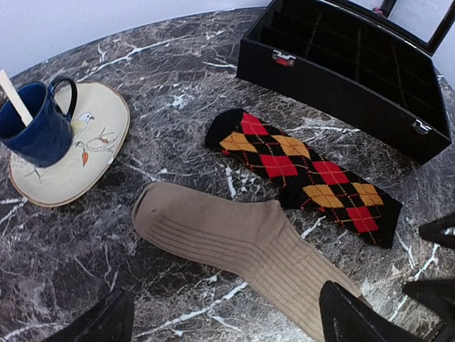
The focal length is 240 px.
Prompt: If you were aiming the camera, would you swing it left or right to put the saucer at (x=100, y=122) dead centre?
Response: Left

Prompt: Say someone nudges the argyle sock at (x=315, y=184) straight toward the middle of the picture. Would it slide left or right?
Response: Left

